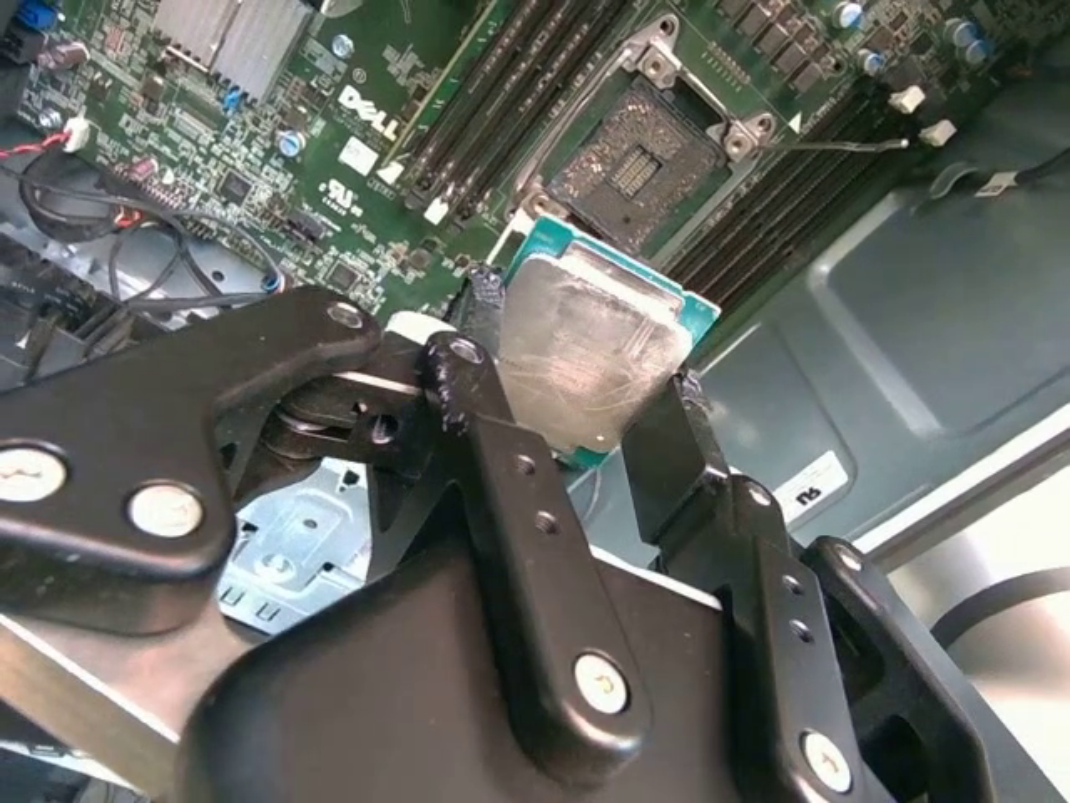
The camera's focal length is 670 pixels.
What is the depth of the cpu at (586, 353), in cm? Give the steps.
True size ≈ 3.7 cm
Edge pixels: (502, 306), (652, 391)
Size in pixels = √((652 − 502)² + (391 − 306)²) = 172 px
Depth = focal length × true size ÷ size in pixels = 670 × 3.7 ÷ 172 = 14.4 cm
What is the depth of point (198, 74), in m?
0.261
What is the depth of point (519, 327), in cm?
13.7
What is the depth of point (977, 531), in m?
0.342
